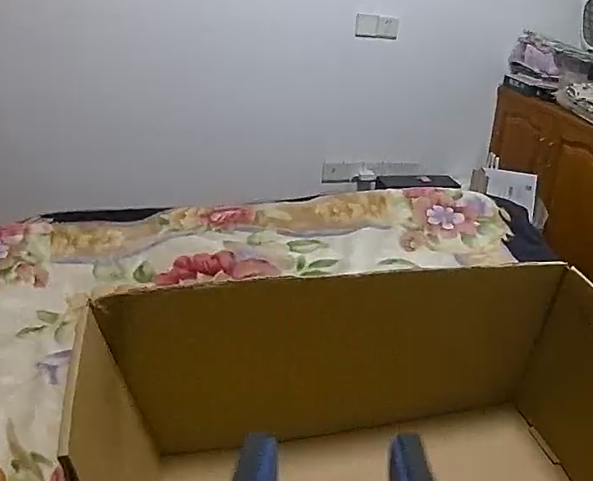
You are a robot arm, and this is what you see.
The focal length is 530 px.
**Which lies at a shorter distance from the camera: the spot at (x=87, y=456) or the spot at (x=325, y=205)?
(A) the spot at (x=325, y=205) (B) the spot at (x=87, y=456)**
B

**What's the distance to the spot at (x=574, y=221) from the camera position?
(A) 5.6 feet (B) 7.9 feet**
A

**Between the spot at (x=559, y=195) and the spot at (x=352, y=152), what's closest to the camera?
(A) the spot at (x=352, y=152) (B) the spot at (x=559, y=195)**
B

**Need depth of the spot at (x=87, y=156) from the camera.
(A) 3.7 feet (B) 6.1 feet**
B

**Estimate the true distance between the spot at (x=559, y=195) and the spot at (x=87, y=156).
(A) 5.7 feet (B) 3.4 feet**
A

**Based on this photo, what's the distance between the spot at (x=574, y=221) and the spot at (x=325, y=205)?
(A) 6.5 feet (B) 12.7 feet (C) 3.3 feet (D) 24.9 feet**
C

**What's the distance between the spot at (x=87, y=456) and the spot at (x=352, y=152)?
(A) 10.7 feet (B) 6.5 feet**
B

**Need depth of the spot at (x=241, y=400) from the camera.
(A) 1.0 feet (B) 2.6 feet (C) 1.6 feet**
A

